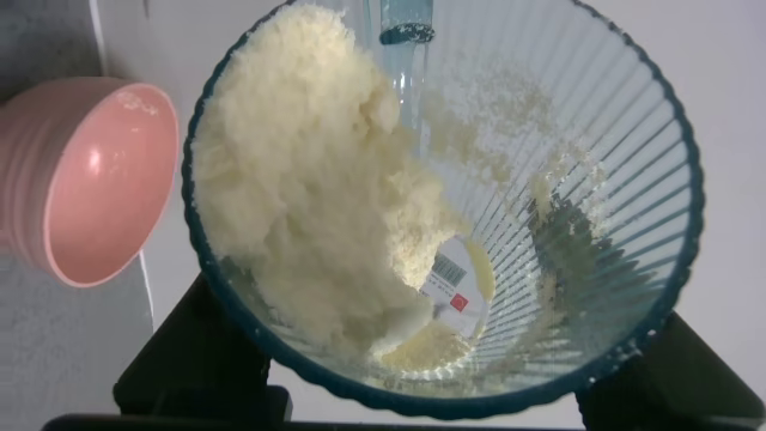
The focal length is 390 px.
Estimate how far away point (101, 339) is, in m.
0.460
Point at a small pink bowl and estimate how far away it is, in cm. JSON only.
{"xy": [102, 189], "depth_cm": 31.2}
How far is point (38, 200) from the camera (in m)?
0.204
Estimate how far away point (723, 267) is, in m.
0.378
